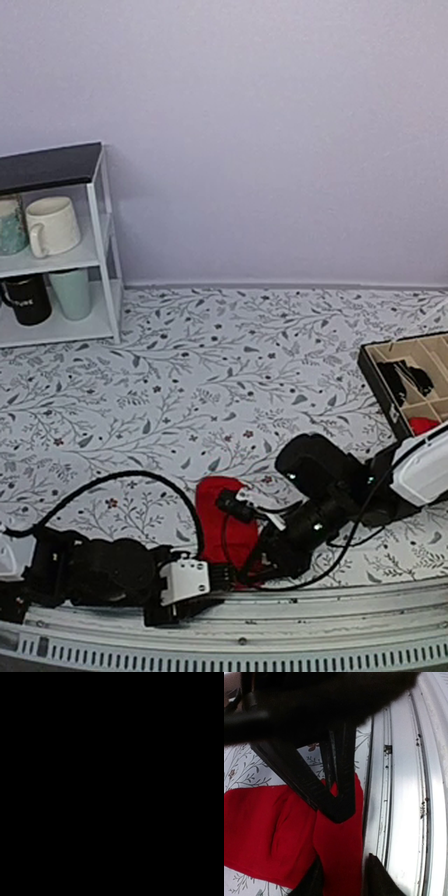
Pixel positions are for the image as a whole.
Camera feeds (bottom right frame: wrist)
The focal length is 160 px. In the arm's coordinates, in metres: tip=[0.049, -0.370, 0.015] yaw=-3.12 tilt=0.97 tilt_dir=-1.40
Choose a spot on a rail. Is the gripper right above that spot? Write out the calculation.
Rail: at (404, 789)
Spot straight below the gripper: (347, 862)
Gap right in the image ≈ 0.043 m
Gap up in the image ≈ 0.051 m
Image right, in the arm's axes = (cos(yaw), sin(yaw)) = (cos(-3.12), sin(-3.12)) = (-1.000, -0.022)
Image up, in the arm's axes = (-sin(yaw), cos(yaw)) = (0.022, -1.000)
Move = gap right * image right + gap up * image up = 0.043 * (-1.000, -0.022) + 0.051 * (0.022, -1.000) = (-0.042, -0.052) m
Goal = tip + move = (0.049, -0.370) + (-0.042, -0.052) = (0.007, -0.422) m
Length of the move = sqrt((-0.042)^2 + (-0.052)^2) = 0.067 m
Lined up (within 0.02 m)? 0.067 >= 0.02, so no
